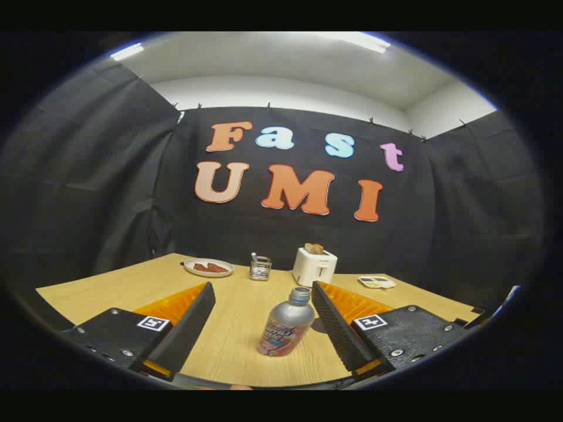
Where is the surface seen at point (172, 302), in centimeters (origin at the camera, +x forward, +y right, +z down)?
(9.6, -6.9, 6.8)

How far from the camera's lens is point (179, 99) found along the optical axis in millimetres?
1055

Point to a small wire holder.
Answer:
[260,268]

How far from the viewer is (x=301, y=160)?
0.896 m

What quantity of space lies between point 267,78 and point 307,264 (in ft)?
4.811

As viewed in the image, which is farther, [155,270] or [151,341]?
[155,270]

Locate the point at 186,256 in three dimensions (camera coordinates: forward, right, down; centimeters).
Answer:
(82.7, -45.9, 25.3)

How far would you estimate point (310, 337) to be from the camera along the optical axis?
30.9cm

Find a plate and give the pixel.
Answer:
(209, 268)

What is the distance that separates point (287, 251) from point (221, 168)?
55.3 centimetres

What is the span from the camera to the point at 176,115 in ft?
2.961

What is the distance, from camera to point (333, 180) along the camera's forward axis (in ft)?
2.910

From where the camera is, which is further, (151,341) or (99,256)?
(99,256)

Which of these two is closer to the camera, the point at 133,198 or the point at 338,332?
the point at 338,332

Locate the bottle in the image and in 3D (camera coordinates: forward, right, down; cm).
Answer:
(287, 329), at (22.4, 1.4, 19.2)

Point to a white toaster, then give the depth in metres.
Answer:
[314,265], 0.631 metres

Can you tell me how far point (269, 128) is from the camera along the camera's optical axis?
0.913 metres

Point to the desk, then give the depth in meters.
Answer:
(236, 334), 0.308 meters

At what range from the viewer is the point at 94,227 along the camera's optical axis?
0.518m

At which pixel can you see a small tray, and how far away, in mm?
(377, 282), 713 mm

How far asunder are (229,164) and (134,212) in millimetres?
557

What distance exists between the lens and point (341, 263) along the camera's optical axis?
2.799 ft

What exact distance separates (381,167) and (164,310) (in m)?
1.069
